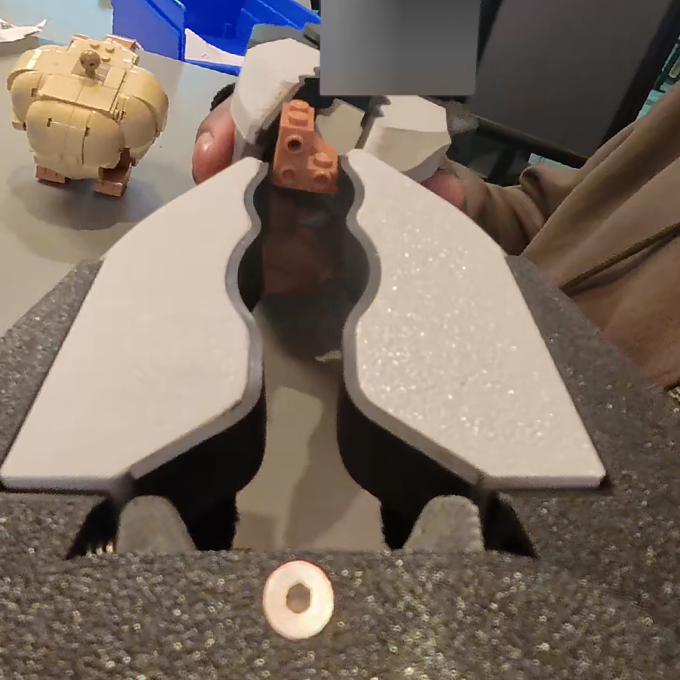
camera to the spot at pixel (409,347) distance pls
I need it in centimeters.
8.2 cm
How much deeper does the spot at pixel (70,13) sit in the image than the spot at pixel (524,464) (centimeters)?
69.5 cm
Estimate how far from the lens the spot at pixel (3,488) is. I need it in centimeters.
6.6 cm
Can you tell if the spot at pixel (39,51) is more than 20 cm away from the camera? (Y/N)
Y
